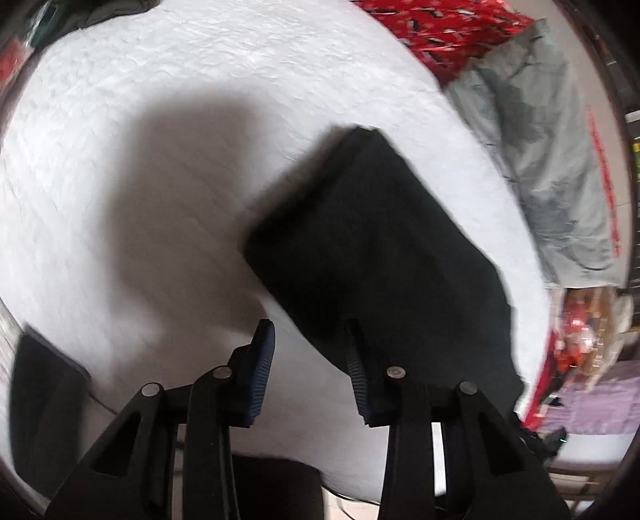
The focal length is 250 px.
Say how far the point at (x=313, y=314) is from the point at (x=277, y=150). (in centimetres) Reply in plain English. The distance from the point at (x=313, y=314) to the point at (x=277, y=150) is 9.9 cm.
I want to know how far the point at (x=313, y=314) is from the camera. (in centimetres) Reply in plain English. In camera coordinates, the point at (x=313, y=314) has a depth of 13.7 cm.
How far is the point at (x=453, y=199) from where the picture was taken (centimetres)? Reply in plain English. Seen from the camera, the point at (x=453, y=199) lies at a depth of 21.9 cm.
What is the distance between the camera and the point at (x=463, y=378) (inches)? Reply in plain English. The depth of the point at (x=463, y=378) is 7.7 in.
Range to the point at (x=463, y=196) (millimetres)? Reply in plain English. Looking through the camera, the point at (x=463, y=196) is about 232 mm away.
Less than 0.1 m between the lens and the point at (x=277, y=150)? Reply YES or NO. NO
